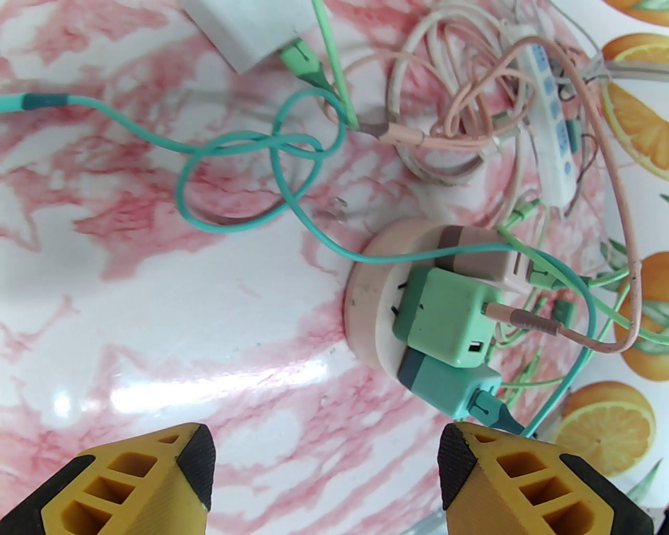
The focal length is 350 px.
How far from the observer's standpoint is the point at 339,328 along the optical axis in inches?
7.89

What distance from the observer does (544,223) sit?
1.076ft

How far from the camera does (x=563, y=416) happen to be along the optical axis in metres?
0.620

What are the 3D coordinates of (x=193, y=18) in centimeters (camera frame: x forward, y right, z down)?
(11.9, -5.9, -11.4)

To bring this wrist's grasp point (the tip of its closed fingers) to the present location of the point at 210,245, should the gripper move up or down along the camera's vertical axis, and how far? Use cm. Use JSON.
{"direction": "up", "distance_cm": 5.6}

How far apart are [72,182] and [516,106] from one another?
33.0 centimetres

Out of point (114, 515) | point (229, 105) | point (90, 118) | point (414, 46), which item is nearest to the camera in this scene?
point (114, 515)

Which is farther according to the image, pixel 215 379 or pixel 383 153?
pixel 383 153

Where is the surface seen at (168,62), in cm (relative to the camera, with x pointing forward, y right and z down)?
(12.2, -6.9, -9.1)

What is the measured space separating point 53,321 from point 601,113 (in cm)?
79.8

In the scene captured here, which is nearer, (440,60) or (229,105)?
(229,105)

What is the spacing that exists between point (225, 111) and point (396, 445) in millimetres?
266

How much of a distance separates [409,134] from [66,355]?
20.3 cm

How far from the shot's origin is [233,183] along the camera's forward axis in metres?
0.152

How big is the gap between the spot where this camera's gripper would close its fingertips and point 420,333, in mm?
89

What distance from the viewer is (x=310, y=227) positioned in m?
0.171

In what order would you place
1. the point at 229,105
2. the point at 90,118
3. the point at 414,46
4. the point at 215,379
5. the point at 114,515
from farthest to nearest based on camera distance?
the point at 414,46 > the point at 215,379 > the point at 229,105 > the point at 90,118 > the point at 114,515

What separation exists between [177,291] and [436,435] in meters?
0.264

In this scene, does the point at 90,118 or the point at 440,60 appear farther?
the point at 440,60

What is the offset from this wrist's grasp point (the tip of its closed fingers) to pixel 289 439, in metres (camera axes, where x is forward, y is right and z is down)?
(0.106, -0.016, 0.059)

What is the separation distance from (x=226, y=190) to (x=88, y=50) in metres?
0.098

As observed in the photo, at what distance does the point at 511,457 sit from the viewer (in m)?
0.067

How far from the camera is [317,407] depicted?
0.670 ft

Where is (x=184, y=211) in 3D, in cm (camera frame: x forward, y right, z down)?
(14.2, -6.0, -2.5)

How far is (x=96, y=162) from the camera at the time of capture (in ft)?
0.383

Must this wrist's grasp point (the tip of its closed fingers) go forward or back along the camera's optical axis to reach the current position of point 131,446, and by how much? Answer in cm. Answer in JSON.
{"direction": "back", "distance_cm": 2.3}

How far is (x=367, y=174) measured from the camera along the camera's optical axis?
0.623ft
